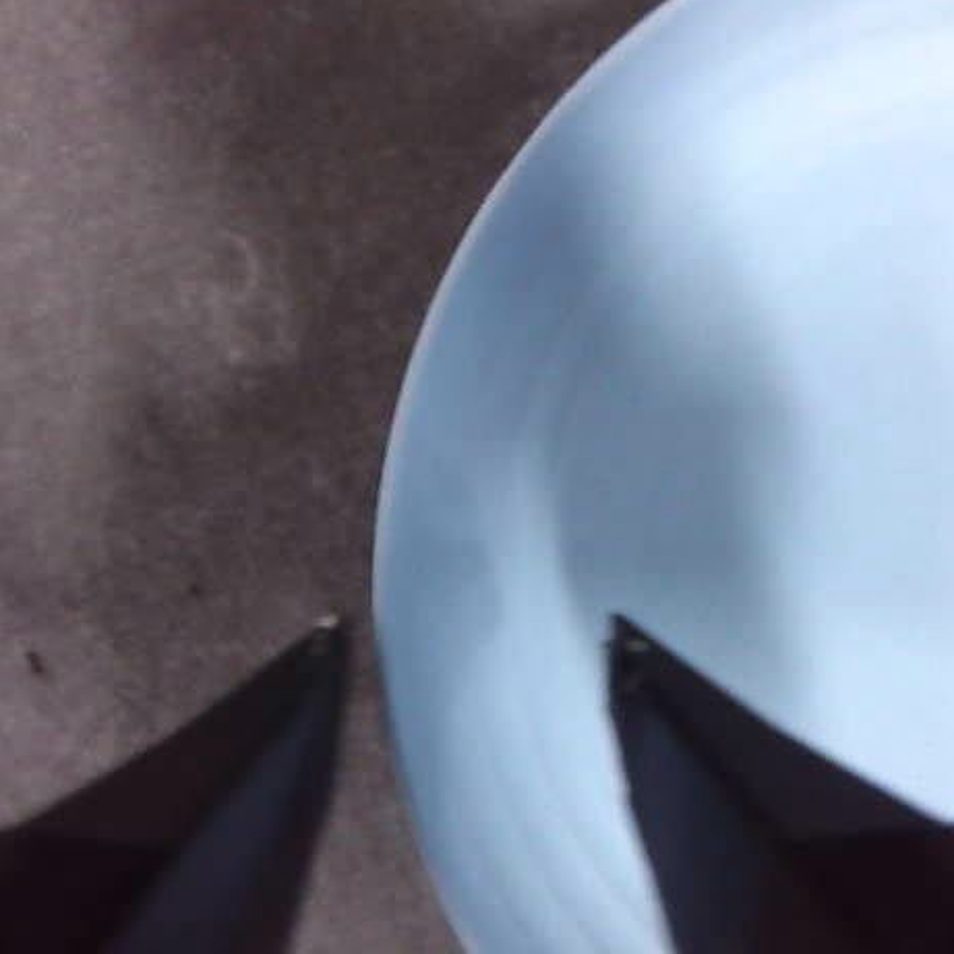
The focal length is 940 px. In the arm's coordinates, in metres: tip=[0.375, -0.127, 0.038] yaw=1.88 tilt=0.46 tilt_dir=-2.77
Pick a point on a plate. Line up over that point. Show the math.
Plate: at (772, 437)
Spot straight below the gripper: (481, 637)
Error right in the image ≈ 0.048 m
Error up in the image ≈ 0.033 m
Image right, in the arm's axes = (cos(yaw), sin(yaw)) = (cos(1.88), sin(1.88)) = (-0.304, 0.953)
Image up, in the arm's axes = (-sin(yaw), cos(yaw)) = (-0.953, -0.304)
Move = error right · image right + error up · image up = 0.048 · (-0.304, 0.953) + 0.033 · (-0.953, -0.304) = (-0.046, 0.036) m
Goal = tip + move = (0.375, -0.127) + (-0.046, 0.036) = (0.329, -0.091) m
Distance to move = √((-0.046)² + 0.036²) = 0.058 m
Already lined up (within 0.02 m)? 0.058 ≥ 0.02, so no
